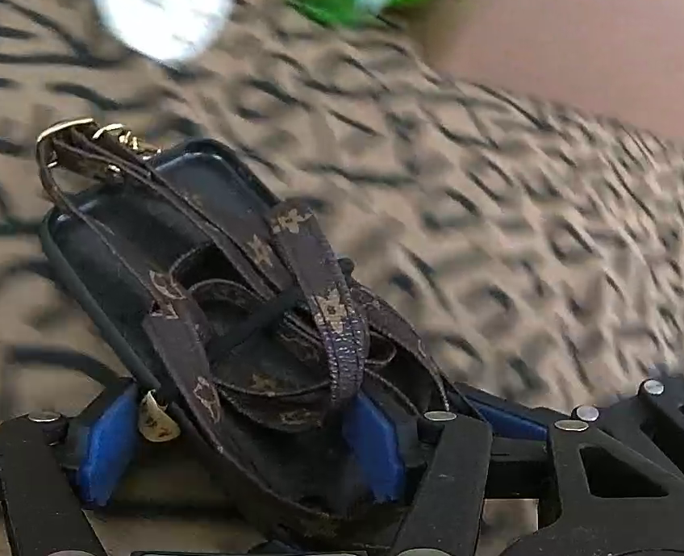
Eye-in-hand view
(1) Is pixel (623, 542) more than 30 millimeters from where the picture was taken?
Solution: yes
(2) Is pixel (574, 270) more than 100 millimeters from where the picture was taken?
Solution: yes
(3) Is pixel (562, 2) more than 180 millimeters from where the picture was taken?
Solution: yes
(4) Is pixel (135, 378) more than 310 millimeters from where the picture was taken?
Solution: no
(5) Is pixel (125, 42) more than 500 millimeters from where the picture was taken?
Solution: no
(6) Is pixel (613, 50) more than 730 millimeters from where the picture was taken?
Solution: no
